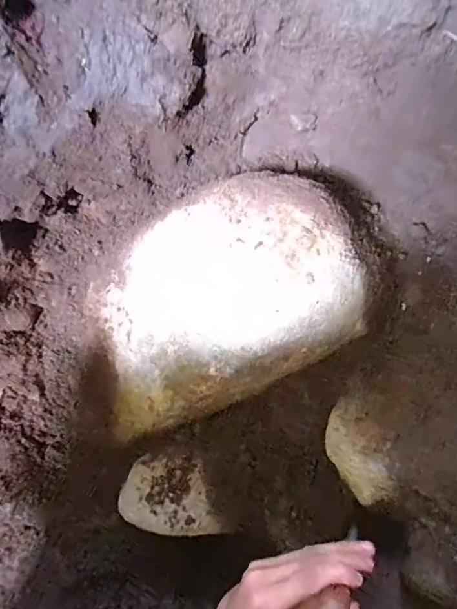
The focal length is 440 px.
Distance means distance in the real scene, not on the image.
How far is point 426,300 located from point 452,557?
24.6 centimetres

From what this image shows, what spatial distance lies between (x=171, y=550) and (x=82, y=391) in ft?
0.766

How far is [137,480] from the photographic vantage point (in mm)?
491

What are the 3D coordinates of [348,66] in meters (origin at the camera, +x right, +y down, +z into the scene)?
(0.113, -0.226, 0.421)

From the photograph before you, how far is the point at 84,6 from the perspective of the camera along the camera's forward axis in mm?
389

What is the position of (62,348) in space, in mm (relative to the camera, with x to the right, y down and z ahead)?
(-211, 56, 566)

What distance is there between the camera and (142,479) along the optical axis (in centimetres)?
49.0

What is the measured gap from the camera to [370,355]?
0.479m

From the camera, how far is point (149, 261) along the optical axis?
0.496 m

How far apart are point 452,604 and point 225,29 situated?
1.851 ft

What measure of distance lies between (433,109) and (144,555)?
0.608 m

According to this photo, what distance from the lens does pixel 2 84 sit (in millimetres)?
403

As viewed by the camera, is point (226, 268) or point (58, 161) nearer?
point (226, 268)

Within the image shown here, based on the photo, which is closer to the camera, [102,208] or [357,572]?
[357,572]

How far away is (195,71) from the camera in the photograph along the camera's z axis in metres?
0.434

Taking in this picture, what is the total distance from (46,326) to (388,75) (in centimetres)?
48.0

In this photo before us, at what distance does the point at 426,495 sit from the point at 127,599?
1.250 ft

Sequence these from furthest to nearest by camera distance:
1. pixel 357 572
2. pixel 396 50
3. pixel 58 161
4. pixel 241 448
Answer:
pixel 241 448 → pixel 58 161 → pixel 396 50 → pixel 357 572

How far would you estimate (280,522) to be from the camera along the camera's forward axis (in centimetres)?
50.5

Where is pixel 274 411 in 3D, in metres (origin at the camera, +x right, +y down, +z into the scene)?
(0.056, 0.129, 0.535)

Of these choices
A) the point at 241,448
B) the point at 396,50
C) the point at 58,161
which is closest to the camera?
the point at 396,50

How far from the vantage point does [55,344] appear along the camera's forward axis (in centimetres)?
56.6

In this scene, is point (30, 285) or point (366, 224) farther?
point (30, 285)
